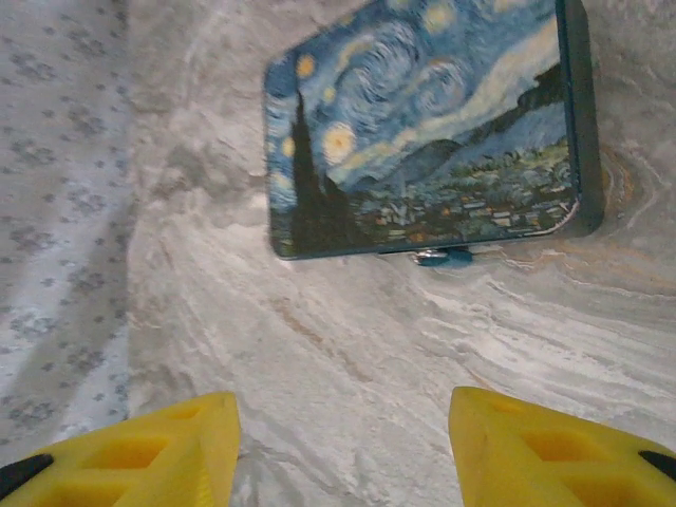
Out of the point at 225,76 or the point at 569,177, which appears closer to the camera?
the point at 569,177

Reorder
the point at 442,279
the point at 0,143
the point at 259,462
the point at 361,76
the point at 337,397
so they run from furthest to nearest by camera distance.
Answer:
the point at 0,143 → the point at 259,462 → the point at 337,397 → the point at 442,279 → the point at 361,76

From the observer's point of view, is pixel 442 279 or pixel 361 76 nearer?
pixel 361 76

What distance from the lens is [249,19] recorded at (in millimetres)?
397

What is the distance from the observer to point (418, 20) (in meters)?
0.192

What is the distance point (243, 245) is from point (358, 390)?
18.0 cm

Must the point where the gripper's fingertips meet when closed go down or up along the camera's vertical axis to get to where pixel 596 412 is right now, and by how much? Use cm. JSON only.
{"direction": "down", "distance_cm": 4.6}

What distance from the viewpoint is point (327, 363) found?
33.0 cm

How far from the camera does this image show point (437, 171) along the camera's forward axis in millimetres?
186

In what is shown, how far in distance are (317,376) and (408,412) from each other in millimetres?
86

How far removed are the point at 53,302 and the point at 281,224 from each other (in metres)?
0.485

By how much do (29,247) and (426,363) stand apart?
1.813ft

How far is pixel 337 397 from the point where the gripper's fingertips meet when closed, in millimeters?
242

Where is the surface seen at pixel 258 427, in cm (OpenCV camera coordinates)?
(-7.6, 16.3, 38.6)

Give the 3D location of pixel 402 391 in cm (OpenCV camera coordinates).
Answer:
(4.4, 9.5, 28.5)

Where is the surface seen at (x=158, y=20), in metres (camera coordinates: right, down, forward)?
(-0.230, -0.297, 0.520)

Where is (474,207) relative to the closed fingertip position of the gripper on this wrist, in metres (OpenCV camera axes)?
(0.056, -0.055, 0.082)

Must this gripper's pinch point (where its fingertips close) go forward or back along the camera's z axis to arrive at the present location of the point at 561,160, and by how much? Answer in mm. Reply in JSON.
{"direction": "forward", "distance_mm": 60}

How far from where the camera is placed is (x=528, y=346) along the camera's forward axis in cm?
23.1

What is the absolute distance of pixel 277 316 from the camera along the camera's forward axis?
36.9 centimetres

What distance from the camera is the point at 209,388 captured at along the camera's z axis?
44.0cm

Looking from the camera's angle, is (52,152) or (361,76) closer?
(361,76)

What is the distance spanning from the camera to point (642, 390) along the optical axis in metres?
0.197

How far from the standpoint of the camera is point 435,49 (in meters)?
0.186

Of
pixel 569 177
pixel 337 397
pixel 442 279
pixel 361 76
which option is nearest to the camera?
pixel 569 177

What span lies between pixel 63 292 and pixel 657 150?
0.670 metres
